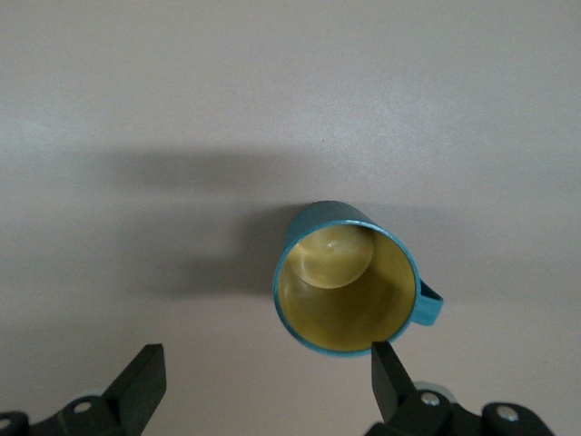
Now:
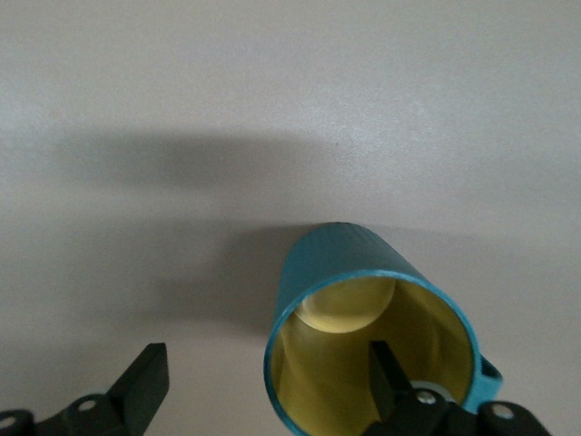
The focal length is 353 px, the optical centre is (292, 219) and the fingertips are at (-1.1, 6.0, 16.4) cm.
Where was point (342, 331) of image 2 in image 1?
[334, 286]
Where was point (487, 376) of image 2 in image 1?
[429, 297]
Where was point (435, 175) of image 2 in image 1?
[400, 161]
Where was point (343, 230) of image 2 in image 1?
[330, 205]
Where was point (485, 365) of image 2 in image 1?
[425, 288]
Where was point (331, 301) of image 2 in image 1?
[324, 263]
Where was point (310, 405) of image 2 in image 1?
[313, 330]
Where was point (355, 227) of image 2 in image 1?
[338, 203]
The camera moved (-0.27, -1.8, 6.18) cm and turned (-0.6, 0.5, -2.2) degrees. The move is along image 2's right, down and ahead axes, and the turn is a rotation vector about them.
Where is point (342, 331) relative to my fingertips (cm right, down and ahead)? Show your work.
In image 1: (334, 286)
Lens distortion: small
Corrected for the turn = (334, 286) rotated by (0.6, -0.5, 2.2) degrees = (328, 284)
Parallax in y = 284 - 331 = -47 px
Pixels from centre = 284 - 219 = 65 px
Depth = (focal length × move down - pixels from centre × move ahead) / parallax = (353 × (-1.8) - 65 × 6.18) / (-47) = (-635.4 - 401.7) / (-47) = -1037.1 / (-47) = 22.1 cm
Right of the camera = (x - centre x) × depth / focal length = (342 - 292) × 22.1 / 353 = 3.1 cm
Down from the camera = (y - centre y) × depth / focal length = (331 - 219) × 22.1 / 353 = 7.0 cm
From the fingertips = (right, down, depth) - fingertips = (3.1, 7.0, 22.1) - (-1.1, 6.0, 16.4) = (4.2, 1.0, 5.7) cm
Between the fingers? no
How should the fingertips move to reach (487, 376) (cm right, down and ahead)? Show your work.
In image 1: (429, 297)
Lens distortion: small
Corrected for the turn = (429, 297) rotated by (0.6, -0.5, 2.2) degrees = (422, 298)
Parallax in y = 298 - 376 = -78 px
Pixels from centre = 298 - 219 = 79 px
Depth = (focal length × move down - pixels from centre × move ahead) / parallax = (353 × (-1.8) - 79 × 6.18) / (-78) = (-635.4 - 488.22) / (-78) = -1123.62 / (-78) = 14.4 cm
Right of the camera ≈ 8.1 cm
Down from the camera ≈ 6.5 cm
From the fingertips = (right, down, depth) - fingertips = (8.1, 6.5, 14.4) - (-1.1, 6.0, 16.4) = (9.2, 0.5, -2.0) cm
Between the fingers? no
